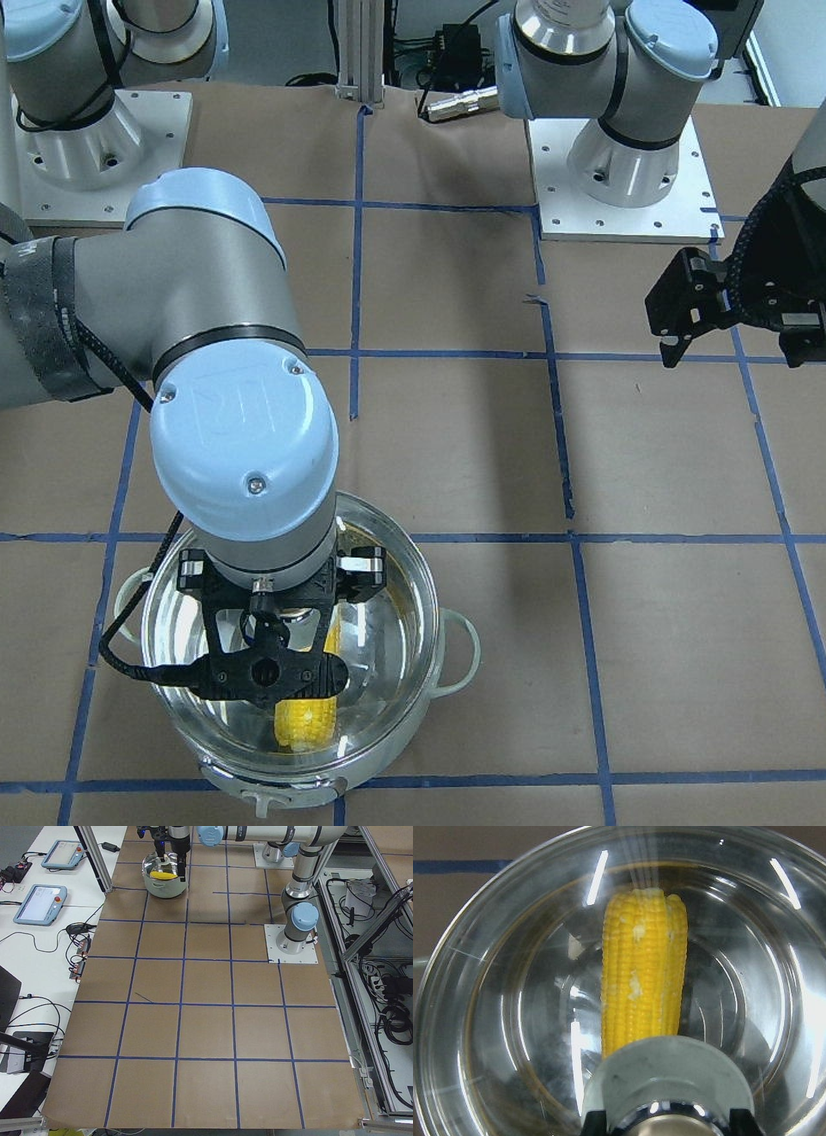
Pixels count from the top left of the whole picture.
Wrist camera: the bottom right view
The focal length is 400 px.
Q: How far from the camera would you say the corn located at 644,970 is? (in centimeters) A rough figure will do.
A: 23 cm
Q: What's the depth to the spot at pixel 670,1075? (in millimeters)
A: 148 mm
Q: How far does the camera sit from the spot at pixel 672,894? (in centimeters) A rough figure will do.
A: 24 cm
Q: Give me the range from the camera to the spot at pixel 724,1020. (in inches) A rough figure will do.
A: 12 in
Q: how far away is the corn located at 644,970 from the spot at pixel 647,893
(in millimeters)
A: 43 mm
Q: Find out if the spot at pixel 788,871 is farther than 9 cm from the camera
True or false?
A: true
